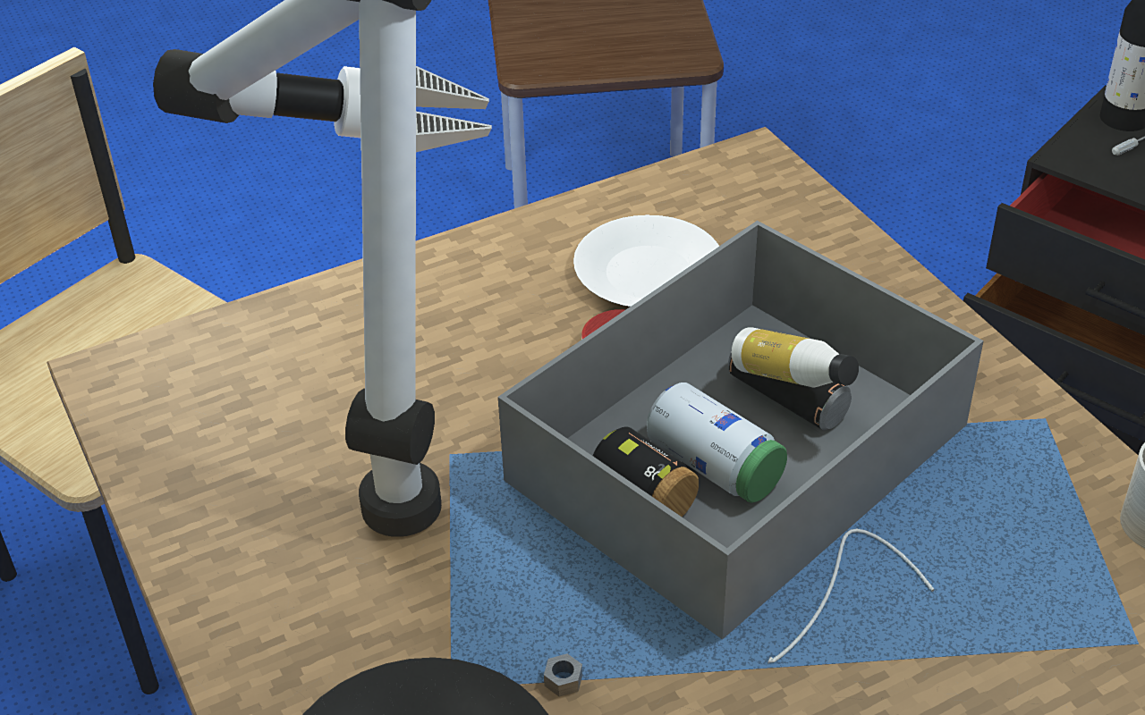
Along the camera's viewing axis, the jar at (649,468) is 156 cm out.
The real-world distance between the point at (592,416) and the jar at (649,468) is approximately 16 cm.
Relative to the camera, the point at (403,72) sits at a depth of 135 cm.
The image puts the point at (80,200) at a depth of 251 cm.
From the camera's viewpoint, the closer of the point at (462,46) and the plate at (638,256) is the plate at (638,256).
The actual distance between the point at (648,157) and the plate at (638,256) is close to 174 cm.
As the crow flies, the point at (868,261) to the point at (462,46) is 230 cm.
